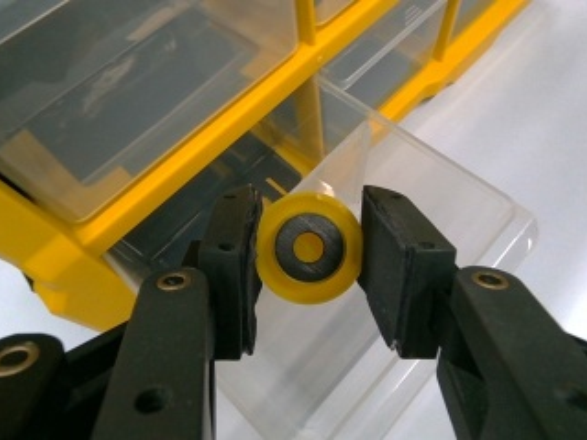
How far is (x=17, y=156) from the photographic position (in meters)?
0.106

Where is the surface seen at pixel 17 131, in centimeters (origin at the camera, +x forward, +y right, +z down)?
(10.3, -7.3, -2.4)

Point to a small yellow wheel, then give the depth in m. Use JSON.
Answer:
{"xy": [310, 248], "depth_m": 0.093}

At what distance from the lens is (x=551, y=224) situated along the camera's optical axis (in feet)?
0.804

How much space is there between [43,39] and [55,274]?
0.072 meters

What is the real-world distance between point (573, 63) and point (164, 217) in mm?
315

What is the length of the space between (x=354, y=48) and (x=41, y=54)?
13.2 centimetres

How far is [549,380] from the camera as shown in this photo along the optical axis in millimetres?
51

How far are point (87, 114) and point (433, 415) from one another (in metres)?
0.207

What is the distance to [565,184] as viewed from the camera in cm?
25.6

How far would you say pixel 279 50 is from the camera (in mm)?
158

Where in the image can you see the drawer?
(444, 228)

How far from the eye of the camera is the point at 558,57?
0.303m

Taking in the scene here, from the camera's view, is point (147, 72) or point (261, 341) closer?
point (147, 72)

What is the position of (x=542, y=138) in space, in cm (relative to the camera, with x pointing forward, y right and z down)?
(27.3, 16.9, -5.5)

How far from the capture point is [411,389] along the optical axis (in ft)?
0.410

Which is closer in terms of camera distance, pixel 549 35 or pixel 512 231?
pixel 512 231

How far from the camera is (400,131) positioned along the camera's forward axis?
0.163 meters

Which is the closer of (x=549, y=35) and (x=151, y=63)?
(x=151, y=63)
